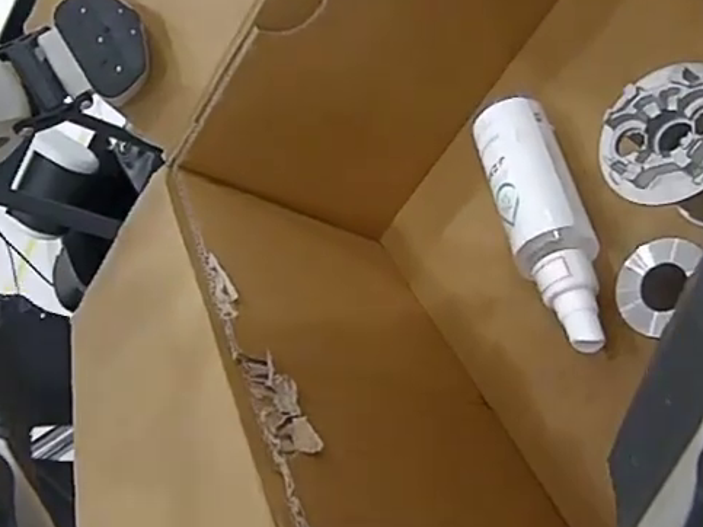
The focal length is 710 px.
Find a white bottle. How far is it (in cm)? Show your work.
Position in the image: (536, 197)
Opposite edges: (497, 103), (597, 351)
Apparent size = √((597 − 497)² + (351 − 103)²) = 267 px
Real size ≈ 13.1 cm
Distance = focal length × real size ÷ apparent size = 710 × 13.1 ÷ 267 = 34.8 cm
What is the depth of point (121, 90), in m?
0.353
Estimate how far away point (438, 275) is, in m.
0.411
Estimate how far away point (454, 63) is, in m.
0.408
